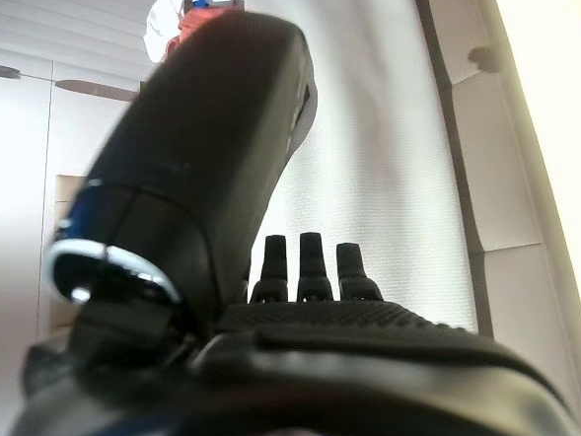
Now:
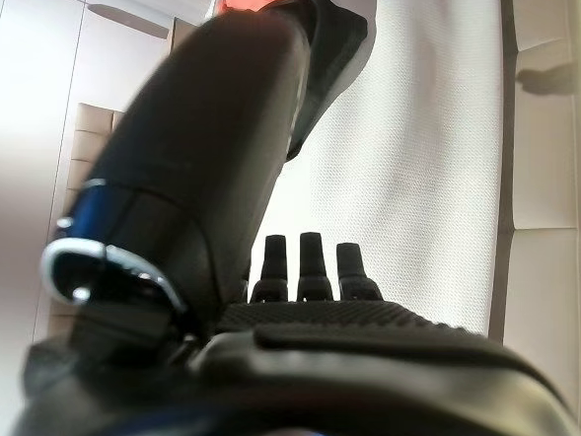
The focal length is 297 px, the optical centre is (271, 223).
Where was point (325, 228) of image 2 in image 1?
hidden
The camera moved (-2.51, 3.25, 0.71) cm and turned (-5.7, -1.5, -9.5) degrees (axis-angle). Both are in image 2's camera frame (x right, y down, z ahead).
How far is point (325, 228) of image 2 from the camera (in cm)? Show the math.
Same point in image 1: hidden, so can't triangulate
Estimated depth ≈ 36.7 cm
